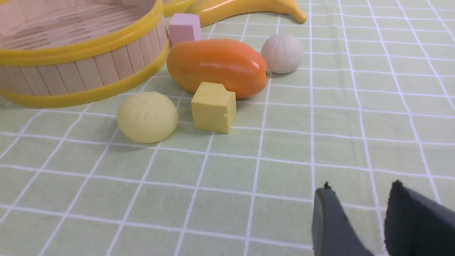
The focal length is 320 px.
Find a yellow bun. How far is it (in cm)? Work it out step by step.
Pixel: (147, 116)
Endpoints: (117, 117), (177, 117)
Size in the image = 177 - 117 = 60 px
True size ≈ 5.4 cm
Depth = focal length * true size / size in the image = 320 * 5.4 / 60 = 28.8 cm
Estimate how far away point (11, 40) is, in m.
0.418
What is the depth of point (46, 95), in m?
0.343
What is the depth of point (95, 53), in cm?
32.8
